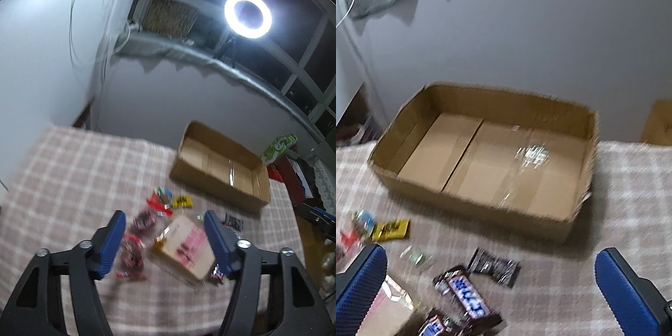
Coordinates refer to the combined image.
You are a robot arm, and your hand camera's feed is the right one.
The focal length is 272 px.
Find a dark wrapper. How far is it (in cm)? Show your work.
Pixel: (494, 267)
Endpoints: (470, 258), (517, 277)
Span in pixels = √((517 - 470)² + (277 - 258)²) = 51 px
Actual span ≈ 5.4 cm
Distance = focal length · actual span / span in pixels = 272 · 5.4 / 51 = 28.8 cm
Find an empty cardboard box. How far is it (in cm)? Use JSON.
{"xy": [487, 158], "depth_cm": 36.6}
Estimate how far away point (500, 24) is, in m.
0.63
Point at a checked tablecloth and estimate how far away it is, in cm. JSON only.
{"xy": [640, 203], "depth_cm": 29.8}
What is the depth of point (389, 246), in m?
0.31
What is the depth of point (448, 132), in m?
0.41
